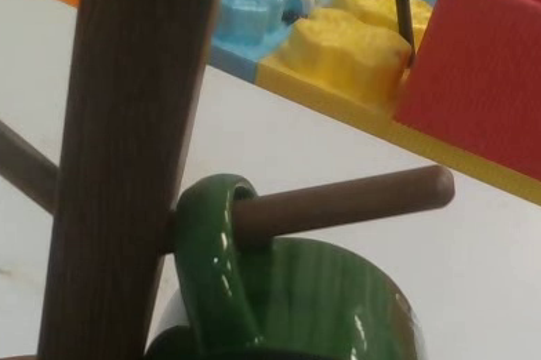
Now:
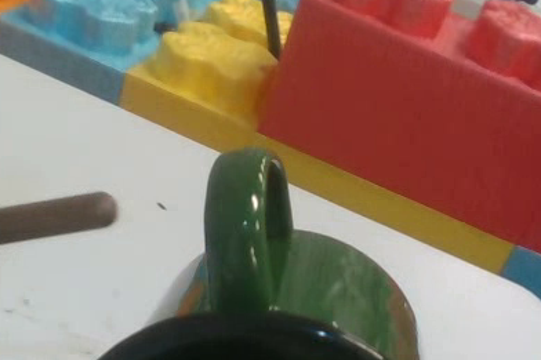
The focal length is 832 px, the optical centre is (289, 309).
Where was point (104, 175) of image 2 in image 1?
[271, 164]
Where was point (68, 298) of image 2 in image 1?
hidden
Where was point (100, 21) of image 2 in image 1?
[232, 9]
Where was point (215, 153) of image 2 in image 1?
[377, 140]
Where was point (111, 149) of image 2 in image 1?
[274, 137]
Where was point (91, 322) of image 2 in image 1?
hidden
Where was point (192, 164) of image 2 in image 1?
[356, 152]
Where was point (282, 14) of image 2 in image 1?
out of view
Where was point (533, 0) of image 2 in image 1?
out of view
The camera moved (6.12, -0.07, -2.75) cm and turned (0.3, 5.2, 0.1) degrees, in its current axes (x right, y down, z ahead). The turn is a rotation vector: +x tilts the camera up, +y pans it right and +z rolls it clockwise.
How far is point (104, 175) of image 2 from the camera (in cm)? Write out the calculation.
Match in image 1: (271, 164)
Lens distortion: small
Without the rotation = (271, 164) rotated by (-0.3, -5.2, -0.1) degrees = (195, 168)
Parallax in x = 195 - 104 = 91 px
Pixels from centre = 195 - 289 = -94 px
Depth = (focal length * move right - pixels from centre * move ahead) / parallax = (832 * 6.12 - (-94) * (-2.75)) / 91 = (5091.84 - 258.5) / 91 = 4833.34 / 91 = 53.1 cm
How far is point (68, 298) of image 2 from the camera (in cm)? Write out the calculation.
Match in image 1: hidden, so can't triangulate
Depth by eye: about 43.3 cm
